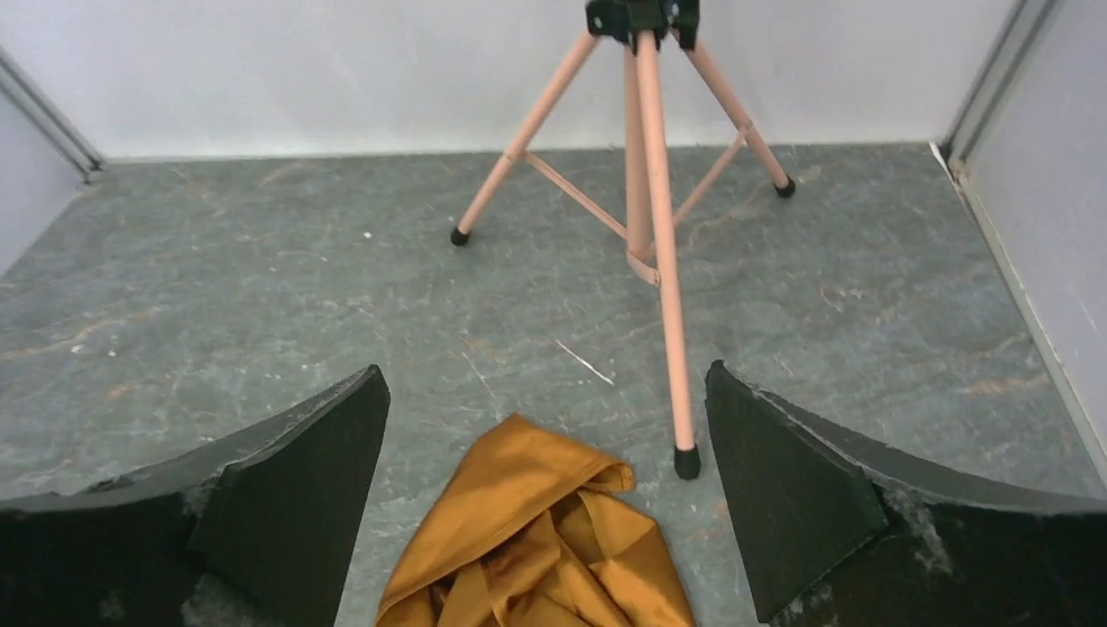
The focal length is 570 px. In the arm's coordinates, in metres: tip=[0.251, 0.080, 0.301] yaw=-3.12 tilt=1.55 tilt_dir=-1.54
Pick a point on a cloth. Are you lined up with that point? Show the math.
Cloth: at (531, 551)
Going straight down, the gripper lands at: (601, 599)
Error right in the image ≈ -0.045 m
Error up in the image ≈ 0.029 m
Image right, in the arm's axes = (cos(yaw), sin(yaw)) = (cos(-3.12), sin(-3.12)) = (-1.000, -0.022)
Image up, in the arm's axes = (-sin(yaw), cos(yaw)) = (0.022, -1.000)
Move = error right * image right + error up * image up = -0.045 * (-1.000, -0.022) + 0.029 * (0.022, -1.000) = (0.046, -0.028) m
Target = tip + move = (0.251, 0.080) + (0.046, -0.028) = (0.297, 0.052) m
Length of the move = sqrt(0.046^2 + (-0.028)^2) = 0.054 m
Lined up (within 0.02 m)? 0.054 >= 0.02, so no
